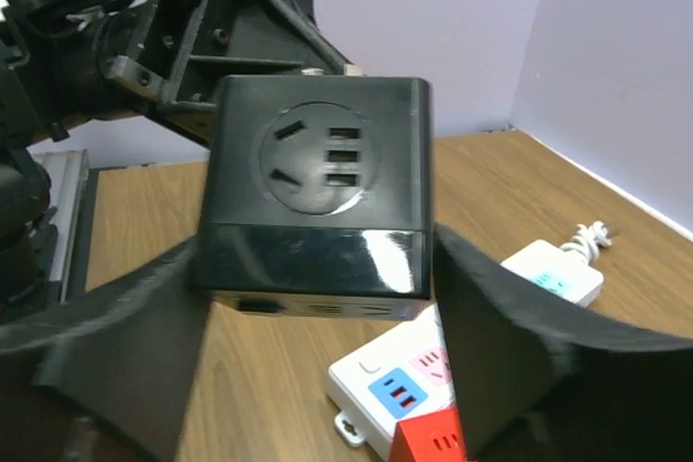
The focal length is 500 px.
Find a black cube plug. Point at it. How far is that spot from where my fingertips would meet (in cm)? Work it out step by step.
Where the fingertips would meet: at (322, 239), depth ≈ 14.9 cm
Black cube plug: at (317, 222), depth ≈ 11.9 cm
Ahead = object depth - fingertip depth = 11.9 - 14.9 = -3.0 cm
Right of the fingertips ≈ 0.0 cm
Down from the fingertips ≈ -0.8 cm
Straight-line distance = √(ahead² + right² + down²) = √((-3.0)² + 0.0² + (-0.8)²) = 3.1 cm
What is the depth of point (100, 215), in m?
0.58
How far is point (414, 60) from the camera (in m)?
0.83
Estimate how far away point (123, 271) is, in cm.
50.0
